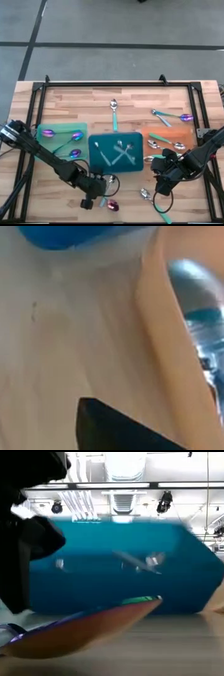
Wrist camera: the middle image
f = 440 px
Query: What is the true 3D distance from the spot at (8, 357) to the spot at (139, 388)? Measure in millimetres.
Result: 60 millimetres
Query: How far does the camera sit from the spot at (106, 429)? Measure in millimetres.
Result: 91 millimetres
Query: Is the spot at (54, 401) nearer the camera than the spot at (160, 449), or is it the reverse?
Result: the spot at (160, 449)
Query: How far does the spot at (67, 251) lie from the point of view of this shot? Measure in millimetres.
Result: 209 millimetres
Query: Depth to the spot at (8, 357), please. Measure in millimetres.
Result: 201 millimetres
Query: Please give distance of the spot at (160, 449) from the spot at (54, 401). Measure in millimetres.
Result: 125 millimetres
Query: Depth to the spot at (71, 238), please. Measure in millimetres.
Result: 206 millimetres
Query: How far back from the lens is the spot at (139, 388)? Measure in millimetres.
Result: 210 millimetres
